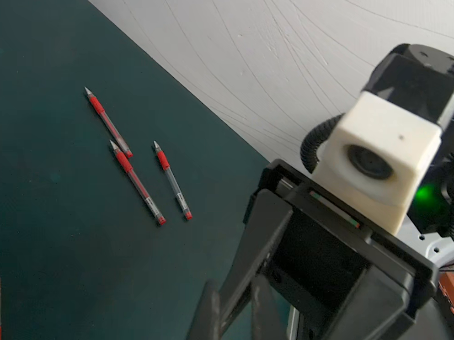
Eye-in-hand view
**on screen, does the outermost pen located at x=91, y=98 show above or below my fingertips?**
above

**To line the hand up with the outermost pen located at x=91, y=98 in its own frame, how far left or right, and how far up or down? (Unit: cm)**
21.6 cm to the left, 8.9 cm down

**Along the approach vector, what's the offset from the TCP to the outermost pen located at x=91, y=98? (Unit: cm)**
37.7 cm

